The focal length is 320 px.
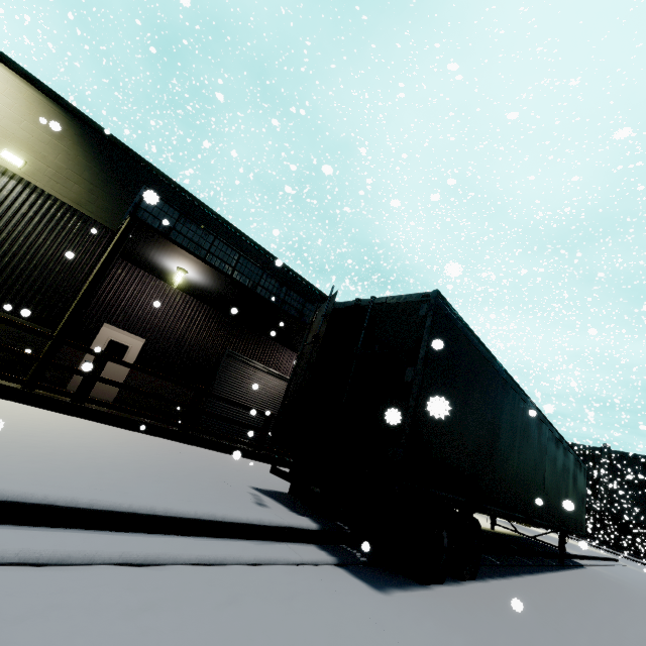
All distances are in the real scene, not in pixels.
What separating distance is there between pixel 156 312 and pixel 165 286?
3.68 ft

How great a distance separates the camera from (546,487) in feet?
29.9

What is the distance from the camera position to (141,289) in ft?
41.2

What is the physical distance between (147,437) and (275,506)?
4.22m

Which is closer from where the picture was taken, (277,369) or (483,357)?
(483,357)

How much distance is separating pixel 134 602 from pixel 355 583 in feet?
7.93

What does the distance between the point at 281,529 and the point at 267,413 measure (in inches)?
223

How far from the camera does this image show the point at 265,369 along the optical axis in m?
16.6

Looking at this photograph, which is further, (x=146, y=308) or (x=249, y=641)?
(x=146, y=308)

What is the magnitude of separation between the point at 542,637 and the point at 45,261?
12.9m

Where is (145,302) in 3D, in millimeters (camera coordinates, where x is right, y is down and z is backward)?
(-6920, -808, -12617)

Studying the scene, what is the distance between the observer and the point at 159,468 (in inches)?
186

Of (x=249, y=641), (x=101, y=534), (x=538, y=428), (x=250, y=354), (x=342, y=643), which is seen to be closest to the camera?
(x=249, y=641)

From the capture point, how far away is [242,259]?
13.5m

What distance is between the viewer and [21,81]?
353 inches

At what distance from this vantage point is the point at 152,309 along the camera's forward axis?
12.8 m

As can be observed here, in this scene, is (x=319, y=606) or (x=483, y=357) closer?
(x=319, y=606)

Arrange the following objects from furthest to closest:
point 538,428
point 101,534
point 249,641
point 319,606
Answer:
point 538,428 > point 319,606 > point 101,534 > point 249,641

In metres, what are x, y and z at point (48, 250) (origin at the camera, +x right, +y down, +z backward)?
(-7.78, -2.05, -9.17)

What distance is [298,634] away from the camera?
91.1 inches

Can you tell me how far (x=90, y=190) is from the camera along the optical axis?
991 cm

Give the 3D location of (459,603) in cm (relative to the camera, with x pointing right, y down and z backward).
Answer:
(172, 352, -406)

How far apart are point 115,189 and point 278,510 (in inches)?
429
